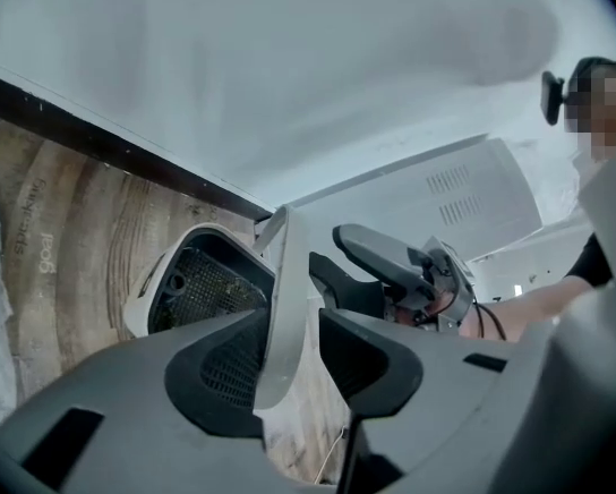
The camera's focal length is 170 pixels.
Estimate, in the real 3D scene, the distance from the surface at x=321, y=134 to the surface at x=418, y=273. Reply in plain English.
Approximately 11.0 inches.
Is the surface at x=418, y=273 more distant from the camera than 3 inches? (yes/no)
Yes.
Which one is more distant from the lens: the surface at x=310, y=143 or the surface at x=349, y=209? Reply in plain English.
That's the surface at x=349, y=209.
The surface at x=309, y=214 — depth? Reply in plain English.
Approximately 19.0 inches.
